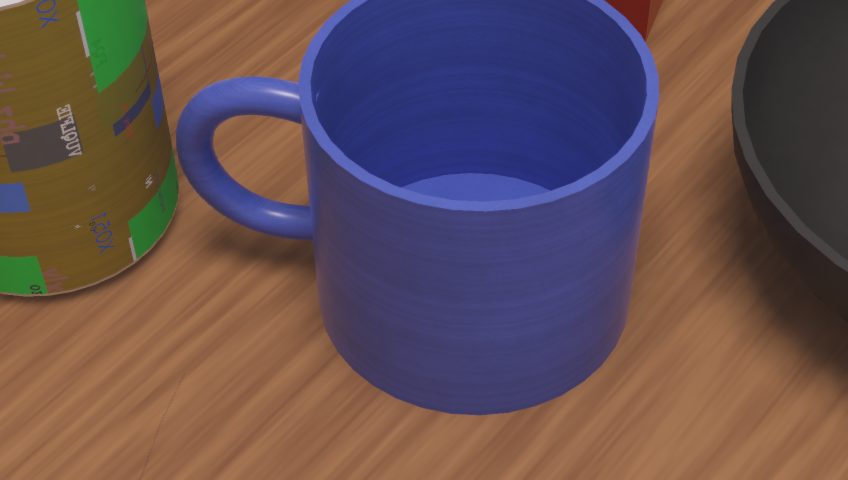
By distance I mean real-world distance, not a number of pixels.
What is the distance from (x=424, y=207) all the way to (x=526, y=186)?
0.111 m

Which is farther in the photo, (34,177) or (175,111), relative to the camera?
(175,111)

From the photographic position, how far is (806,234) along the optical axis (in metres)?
0.376

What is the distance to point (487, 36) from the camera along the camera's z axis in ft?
1.372

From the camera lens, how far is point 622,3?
491mm

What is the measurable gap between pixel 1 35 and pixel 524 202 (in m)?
0.128

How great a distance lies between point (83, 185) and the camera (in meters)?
0.404

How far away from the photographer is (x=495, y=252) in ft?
1.171

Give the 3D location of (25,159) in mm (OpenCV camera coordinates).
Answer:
(-101, -20, 389)

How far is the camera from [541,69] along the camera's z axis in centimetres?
42.1

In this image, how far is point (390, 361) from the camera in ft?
1.307

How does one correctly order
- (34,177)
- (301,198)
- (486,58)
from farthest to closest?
(301,198), (486,58), (34,177)

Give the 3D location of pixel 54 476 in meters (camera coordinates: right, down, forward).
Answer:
(-0.095, 0.061, 0.394)

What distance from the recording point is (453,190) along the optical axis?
0.454 m

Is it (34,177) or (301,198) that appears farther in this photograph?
(301,198)

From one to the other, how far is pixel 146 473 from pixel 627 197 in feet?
0.464

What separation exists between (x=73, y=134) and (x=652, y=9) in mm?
200

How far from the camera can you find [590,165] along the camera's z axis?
0.432m

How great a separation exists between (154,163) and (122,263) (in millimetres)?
31

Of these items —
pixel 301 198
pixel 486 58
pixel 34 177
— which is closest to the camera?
pixel 34 177

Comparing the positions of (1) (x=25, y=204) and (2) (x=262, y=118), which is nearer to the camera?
(1) (x=25, y=204)

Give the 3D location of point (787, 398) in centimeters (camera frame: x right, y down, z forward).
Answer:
(9.7, 4.2, 40.8)

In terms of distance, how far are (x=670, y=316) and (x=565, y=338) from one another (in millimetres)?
49
